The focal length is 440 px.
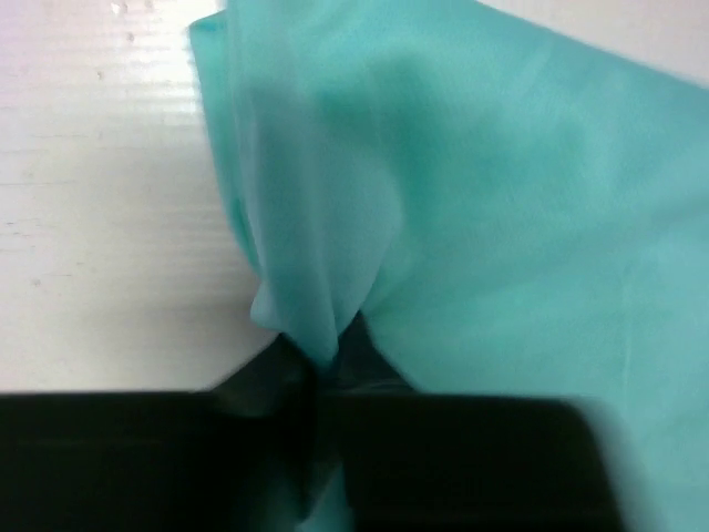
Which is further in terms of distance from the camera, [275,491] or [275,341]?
[275,341]

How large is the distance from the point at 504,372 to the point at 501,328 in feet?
0.057

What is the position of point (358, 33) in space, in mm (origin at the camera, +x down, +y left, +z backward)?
(-65, -3, -119)

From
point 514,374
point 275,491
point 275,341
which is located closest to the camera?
point 275,491

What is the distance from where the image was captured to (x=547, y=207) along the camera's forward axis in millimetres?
135

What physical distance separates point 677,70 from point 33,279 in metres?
0.220

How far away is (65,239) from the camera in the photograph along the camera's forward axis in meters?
0.136

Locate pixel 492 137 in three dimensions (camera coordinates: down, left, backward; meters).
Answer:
(-0.040, -0.044, -0.130)

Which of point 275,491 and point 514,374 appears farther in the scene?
point 514,374

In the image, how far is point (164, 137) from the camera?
0.427ft

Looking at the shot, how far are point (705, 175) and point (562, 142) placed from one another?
0.048 metres

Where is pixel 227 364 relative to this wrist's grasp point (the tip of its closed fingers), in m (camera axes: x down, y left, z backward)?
(0.017, 0.037, -0.007)

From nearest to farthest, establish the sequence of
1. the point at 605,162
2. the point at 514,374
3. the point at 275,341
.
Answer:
1. the point at 275,341
2. the point at 605,162
3. the point at 514,374

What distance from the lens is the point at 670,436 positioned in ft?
0.539

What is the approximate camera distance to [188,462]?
0.037 m

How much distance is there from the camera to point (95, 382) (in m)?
0.153

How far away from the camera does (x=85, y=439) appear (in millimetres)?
33

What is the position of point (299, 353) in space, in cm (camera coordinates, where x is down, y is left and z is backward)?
(1.9, 1.1, -10.2)

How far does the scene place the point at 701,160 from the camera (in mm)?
134

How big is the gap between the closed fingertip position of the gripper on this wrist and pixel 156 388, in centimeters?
6.8

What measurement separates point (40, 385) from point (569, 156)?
19.2 centimetres

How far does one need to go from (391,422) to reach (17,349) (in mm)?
162

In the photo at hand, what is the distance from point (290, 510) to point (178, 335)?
8.9 centimetres

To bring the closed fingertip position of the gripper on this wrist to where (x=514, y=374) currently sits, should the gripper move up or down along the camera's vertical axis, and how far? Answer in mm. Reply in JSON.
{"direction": "down", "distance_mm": 20}

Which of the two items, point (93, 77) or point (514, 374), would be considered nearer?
point (93, 77)

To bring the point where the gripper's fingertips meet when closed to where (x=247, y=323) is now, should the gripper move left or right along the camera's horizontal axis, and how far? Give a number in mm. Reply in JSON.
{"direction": "left", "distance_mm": 29}

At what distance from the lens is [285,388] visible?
3.18 inches
